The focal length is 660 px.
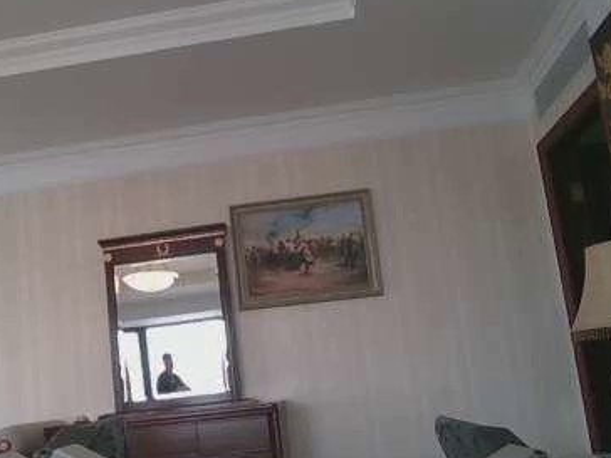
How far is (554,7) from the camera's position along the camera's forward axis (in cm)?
317.2

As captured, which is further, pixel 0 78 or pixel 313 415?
pixel 313 415

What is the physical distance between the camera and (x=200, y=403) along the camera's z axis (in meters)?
3.527

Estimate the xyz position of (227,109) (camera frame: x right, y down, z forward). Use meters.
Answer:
(-0.441, -0.662, 3.715)

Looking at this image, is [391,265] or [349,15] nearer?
[349,15]

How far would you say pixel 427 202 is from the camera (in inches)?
148.75

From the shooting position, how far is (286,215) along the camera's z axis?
378.6cm

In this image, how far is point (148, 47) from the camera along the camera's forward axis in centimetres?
295.5

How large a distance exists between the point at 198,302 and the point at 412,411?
131.3 centimetres

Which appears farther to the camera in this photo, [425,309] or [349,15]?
[425,309]

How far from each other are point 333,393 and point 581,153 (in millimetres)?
1829

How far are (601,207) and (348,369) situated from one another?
156.5cm

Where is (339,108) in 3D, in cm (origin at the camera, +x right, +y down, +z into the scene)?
(19.1, -69.1, 388.5)

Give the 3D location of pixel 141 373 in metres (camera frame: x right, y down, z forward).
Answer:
(-0.921, 0.814, 3.595)

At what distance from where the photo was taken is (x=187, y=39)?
9.705 feet

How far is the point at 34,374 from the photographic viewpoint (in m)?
3.632

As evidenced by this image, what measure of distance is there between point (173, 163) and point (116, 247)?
1.980 ft

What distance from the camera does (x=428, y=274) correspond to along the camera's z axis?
145.21 inches

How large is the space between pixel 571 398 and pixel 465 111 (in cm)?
167.6

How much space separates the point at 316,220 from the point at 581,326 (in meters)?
1.729

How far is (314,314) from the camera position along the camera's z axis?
3662 millimetres
